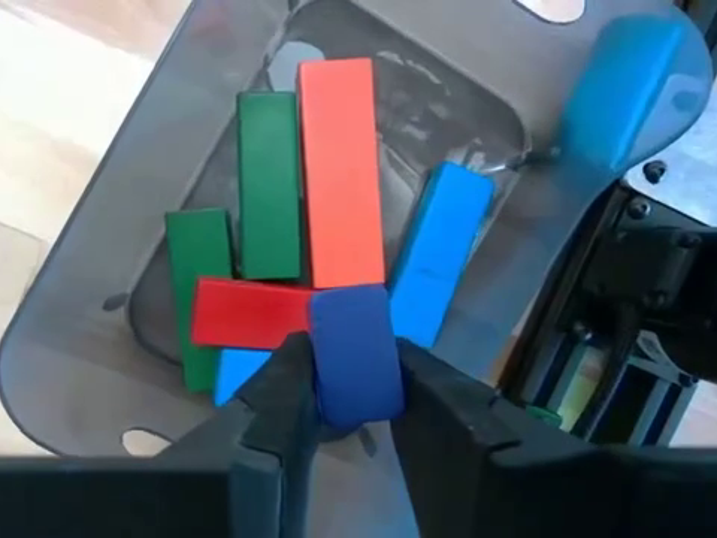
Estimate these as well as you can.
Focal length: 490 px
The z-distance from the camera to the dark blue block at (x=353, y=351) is 9 cm.
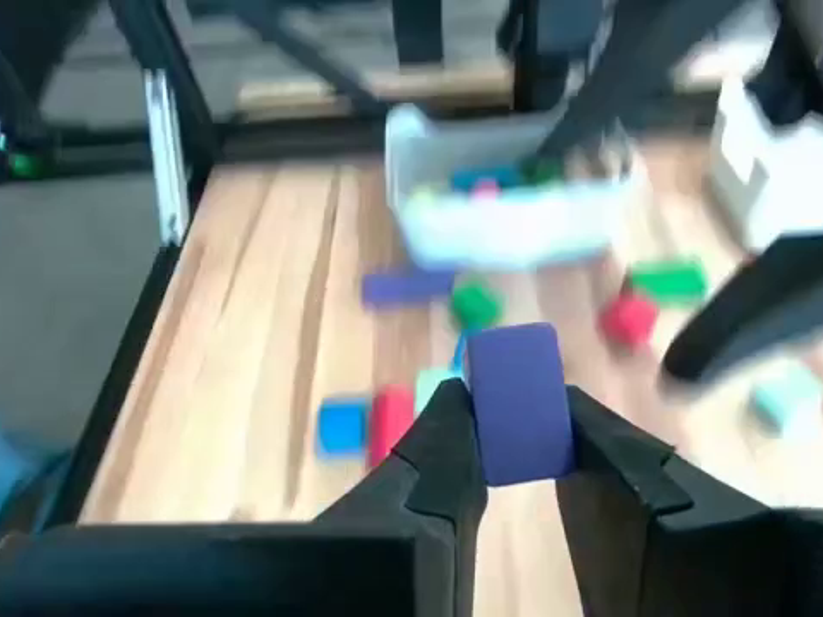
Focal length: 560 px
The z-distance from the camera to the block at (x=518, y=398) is 9 cm.
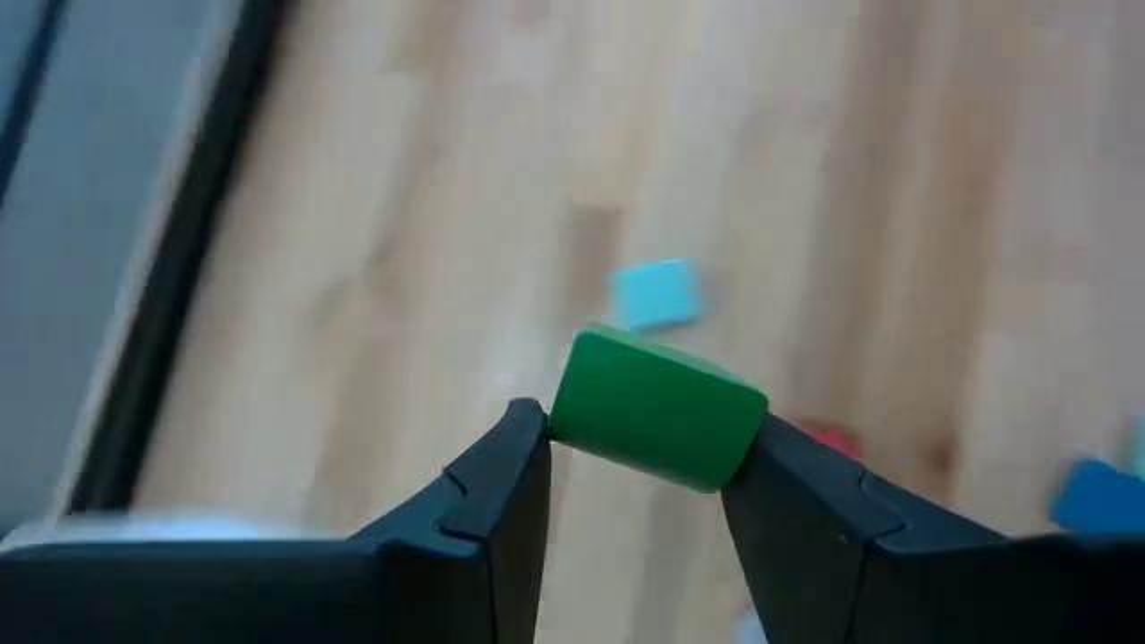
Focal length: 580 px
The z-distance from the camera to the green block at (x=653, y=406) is 9 cm.
